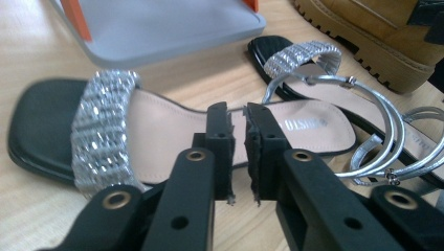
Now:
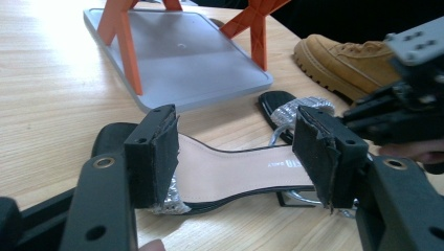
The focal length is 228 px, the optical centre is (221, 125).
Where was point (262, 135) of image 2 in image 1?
[253, 90]
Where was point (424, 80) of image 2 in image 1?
out of view
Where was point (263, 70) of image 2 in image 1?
[253, 11]
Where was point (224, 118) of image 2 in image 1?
[205, 71]
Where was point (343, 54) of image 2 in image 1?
out of view
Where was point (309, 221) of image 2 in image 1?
hidden
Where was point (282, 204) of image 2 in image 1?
hidden
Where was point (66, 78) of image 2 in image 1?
out of view
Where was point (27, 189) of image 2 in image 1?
out of view
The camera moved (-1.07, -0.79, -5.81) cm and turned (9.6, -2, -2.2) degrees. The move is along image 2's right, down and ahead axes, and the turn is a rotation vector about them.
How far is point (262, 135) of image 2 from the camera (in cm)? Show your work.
Same point in image 1: (253, 90)
Lens distortion: small
Without the rotation = (253, 90) rotated by (-9.6, 2, 2.2) degrees = (261, 130)
Disparity in y = 130 - 135 = -5 px, too small to triangulate
Depth ≈ 31.1 cm
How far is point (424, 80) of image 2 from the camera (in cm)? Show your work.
Same point in image 1: out of view, so can't triangulate
Depth ≈ 18.5 cm
